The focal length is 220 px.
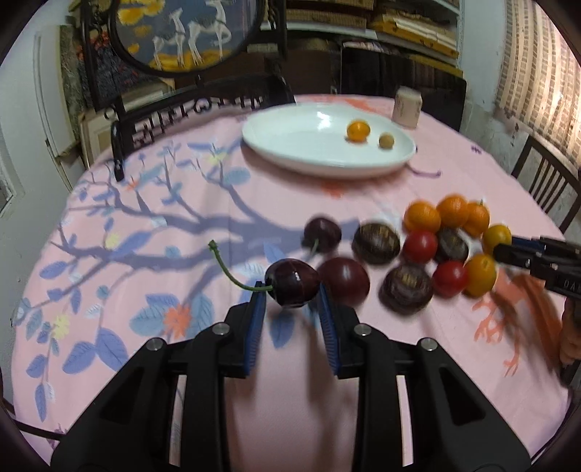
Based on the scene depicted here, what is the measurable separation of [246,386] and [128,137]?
16.90 inches

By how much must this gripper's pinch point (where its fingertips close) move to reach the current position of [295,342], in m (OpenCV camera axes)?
(0.003, 0.038, 0.001)

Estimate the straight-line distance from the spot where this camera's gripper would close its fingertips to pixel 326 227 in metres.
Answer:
0.063

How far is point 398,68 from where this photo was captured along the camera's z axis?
1.610 meters

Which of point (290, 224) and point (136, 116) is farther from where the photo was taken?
point (136, 116)

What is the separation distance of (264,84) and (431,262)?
0.462 metres

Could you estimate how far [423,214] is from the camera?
0.175 meters

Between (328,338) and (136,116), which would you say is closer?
(328,338)

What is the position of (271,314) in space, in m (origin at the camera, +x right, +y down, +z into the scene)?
(-0.013, 0.058, 0.145)

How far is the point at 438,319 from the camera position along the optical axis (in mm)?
135

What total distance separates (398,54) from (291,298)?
5.293 feet

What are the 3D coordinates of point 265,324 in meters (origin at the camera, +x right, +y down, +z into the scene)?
(-0.016, 0.063, 0.140)

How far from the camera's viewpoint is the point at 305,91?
1.021m

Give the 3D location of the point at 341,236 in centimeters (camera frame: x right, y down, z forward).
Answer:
(4.2, 0.5, 18.0)

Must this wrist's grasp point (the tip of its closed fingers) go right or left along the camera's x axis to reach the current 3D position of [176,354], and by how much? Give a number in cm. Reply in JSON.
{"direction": "left", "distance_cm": 4.2}

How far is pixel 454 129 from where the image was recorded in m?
1.215

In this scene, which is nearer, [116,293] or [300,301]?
[300,301]

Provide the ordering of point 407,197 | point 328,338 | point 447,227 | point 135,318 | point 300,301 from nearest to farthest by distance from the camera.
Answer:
point 328,338 < point 300,301 < point 135,318 < point 447,227 < point 407,197

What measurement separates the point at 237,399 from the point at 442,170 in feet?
1.275

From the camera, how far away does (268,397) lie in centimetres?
10.5

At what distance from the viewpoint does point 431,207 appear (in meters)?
0.178

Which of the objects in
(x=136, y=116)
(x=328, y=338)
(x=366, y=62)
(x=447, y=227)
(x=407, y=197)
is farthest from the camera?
(x=366, y=62)

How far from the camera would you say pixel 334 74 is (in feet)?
3.167

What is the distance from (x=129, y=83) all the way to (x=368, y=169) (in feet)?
4.341

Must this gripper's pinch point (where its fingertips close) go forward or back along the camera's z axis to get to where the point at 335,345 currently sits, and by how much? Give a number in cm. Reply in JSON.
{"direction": "back", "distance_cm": 5.9}

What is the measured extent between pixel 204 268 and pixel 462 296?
22.1 cm

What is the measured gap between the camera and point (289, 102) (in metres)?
0.428
